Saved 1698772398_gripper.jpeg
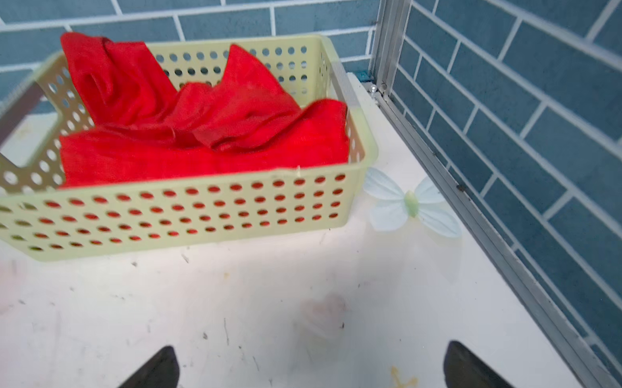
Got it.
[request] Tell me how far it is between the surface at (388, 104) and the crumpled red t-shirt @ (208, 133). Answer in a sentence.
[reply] The estimated distance from the crumpled red t-shirt @ (208, 133) to the surface at (388, 104) is 330 mm.
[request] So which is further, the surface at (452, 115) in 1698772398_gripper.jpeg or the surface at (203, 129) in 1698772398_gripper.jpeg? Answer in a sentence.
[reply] Checking the surface at (452, 115) in 1698772398_gripper.jpeg against the surface at (203, 129) in 1698772398_gripper.jpeg, the farther from the camera turns out to be the surface at (452, 115) in 1698772398_gripper.jpeg.
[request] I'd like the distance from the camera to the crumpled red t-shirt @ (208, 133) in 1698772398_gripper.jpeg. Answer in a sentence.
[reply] Measured from the camera, the crumpled red t-shirt @ (208, 133) in 1698772398_gripper.jpeg is 192 mm away.
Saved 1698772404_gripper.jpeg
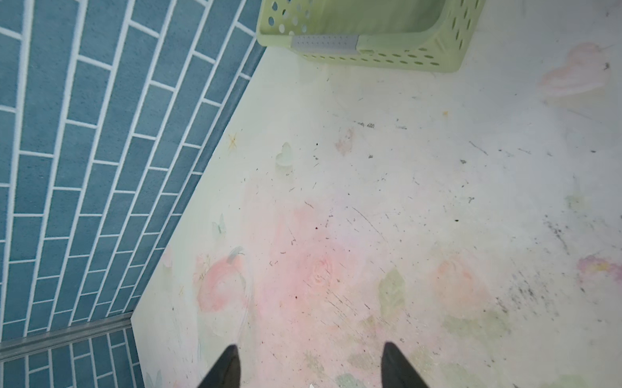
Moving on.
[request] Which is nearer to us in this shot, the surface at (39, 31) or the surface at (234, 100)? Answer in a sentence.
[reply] Comparing the surface at (39, 31) and the surface at (234, 100), the smaller distance from the camera belongs to the surface at (39, 31).
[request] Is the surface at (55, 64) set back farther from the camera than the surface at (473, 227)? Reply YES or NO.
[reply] YES
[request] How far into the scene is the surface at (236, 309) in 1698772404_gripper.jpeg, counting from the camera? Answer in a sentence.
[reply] The camera sees the surface at (236, 309) in 1698772404_gripper.jpeg at a depth of 444 mm.
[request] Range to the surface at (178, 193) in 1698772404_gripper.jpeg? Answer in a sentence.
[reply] The image puts the surface at (178, 193) in 1698772404_gripper.jpeg at a depth of 570 mm.
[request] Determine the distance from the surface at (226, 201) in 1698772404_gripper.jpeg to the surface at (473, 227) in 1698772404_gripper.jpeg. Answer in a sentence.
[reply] distance from the surface at (226, 201) in 1698772404_gripper.jpeg to the surface at (473, 227) in 1698772404_gripper.jpeg is roughly 379 mm
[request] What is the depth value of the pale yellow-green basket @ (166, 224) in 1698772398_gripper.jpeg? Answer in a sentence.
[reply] The distance between the lens and the pale yellow-green basket @ (166, 224) in 1698772398_gripper.jpeg is 207 mm.
